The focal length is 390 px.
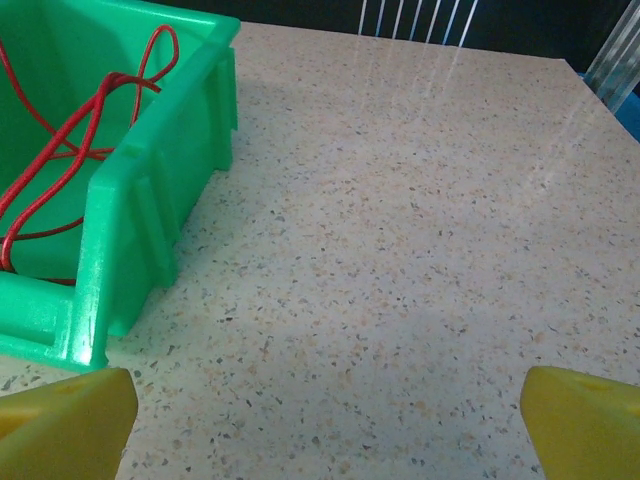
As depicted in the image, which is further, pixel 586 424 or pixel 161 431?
pixel 161 431

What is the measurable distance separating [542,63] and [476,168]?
0.764 feet

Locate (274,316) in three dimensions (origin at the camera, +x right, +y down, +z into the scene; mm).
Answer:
(-22, 34, 182)

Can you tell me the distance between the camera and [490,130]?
31.1 cm

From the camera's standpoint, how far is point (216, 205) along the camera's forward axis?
225 millimetres

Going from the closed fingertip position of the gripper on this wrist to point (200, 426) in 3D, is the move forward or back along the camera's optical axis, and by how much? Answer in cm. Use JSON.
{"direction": "forward", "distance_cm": 5.5}

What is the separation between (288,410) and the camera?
155 millimetres

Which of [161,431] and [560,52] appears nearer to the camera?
[161,431]

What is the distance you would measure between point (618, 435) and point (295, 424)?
4.43 inches

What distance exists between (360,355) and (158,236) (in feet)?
0.328

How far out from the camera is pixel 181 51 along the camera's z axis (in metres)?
0.215

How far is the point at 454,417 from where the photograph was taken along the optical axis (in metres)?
0.160

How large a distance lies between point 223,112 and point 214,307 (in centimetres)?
10.7

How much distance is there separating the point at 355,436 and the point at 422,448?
0.087 feet

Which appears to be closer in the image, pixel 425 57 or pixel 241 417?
pixel 241 417

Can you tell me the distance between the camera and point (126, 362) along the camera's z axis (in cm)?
16.6

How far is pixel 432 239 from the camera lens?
22.5 cm

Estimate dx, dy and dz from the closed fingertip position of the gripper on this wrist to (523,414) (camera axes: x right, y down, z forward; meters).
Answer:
(0.048, 0.007, 0.001)

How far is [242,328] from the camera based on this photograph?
0.177 meters

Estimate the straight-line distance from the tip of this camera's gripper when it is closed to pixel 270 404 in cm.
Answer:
7.3

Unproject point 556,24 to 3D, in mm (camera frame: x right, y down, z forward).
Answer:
(244, -228, 401)

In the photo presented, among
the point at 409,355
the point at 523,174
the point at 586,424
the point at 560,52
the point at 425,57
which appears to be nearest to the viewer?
the point at 586,424

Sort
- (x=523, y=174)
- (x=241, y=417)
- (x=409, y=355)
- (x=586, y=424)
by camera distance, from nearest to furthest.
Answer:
(x=586, y=424) < (x=241, y=417) < (x=409, y=355) < (x=523, y=174)

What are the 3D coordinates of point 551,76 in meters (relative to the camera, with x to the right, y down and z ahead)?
(0.234, -0.171, 0.394)

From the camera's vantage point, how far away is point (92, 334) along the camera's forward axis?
130 millimetres

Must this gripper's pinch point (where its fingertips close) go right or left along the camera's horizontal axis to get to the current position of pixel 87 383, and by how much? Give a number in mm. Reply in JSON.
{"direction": "left", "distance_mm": 51}

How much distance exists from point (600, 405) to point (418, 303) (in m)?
0.126
